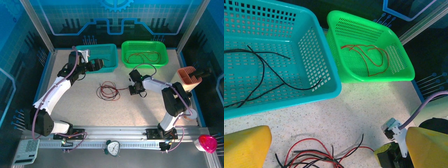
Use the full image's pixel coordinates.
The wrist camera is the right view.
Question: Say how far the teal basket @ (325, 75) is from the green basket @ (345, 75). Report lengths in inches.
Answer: roughly 3 in

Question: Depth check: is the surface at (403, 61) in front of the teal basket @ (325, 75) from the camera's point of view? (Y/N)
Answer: N

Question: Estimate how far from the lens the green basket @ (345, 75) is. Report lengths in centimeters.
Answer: roughly 39 cm

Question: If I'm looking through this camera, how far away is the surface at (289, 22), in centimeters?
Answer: roughly 38 cm

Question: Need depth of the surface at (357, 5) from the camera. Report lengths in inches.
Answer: roughly 20 in

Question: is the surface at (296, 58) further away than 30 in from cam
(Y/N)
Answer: N

